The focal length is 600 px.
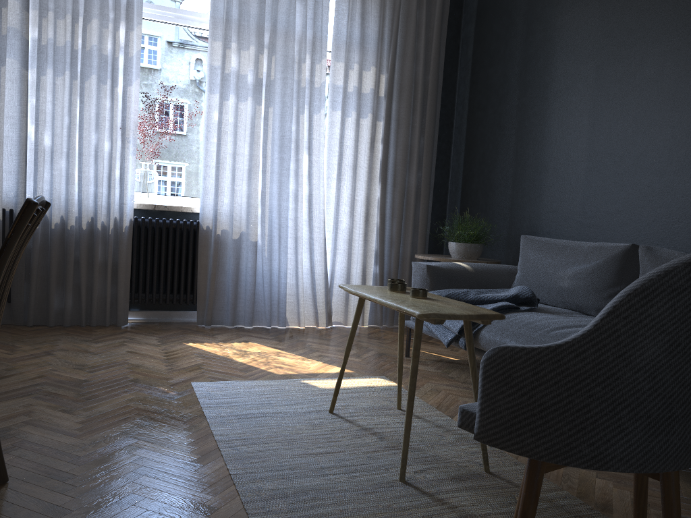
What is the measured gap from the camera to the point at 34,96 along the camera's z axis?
147 inches

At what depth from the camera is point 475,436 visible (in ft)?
4.21

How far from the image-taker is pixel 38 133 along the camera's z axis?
12.2 ft

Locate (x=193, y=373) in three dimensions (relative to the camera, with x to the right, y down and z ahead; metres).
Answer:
(-0.76, 0.52, 2.99)

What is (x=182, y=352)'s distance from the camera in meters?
3.42

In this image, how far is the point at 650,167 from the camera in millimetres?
3152

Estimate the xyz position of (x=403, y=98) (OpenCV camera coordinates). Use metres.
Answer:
(0.45, -1.32, 4.62)

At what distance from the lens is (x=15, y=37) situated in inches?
146

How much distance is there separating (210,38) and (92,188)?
4.25 feet

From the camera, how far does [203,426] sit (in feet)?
7.40

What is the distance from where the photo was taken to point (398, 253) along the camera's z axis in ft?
15.4

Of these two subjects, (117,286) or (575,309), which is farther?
(117,286)

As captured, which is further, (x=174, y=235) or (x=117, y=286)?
(x=174, y=235)

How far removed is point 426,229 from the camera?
4.78m

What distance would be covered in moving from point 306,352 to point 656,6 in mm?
2709

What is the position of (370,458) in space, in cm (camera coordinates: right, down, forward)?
(8, 65, 205)

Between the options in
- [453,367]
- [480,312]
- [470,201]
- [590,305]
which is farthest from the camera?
[470,201]

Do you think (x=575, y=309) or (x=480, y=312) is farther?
(x=575, y=309)

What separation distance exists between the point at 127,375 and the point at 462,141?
3232 millimetres

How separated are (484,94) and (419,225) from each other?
3.69 feet

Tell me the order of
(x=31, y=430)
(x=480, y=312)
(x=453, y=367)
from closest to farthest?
1. (x=480, y=312)
2. (x=31, y=430)
3. (x=453, y=367)

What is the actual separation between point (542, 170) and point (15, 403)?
3275 mm

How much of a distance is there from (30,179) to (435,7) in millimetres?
3185
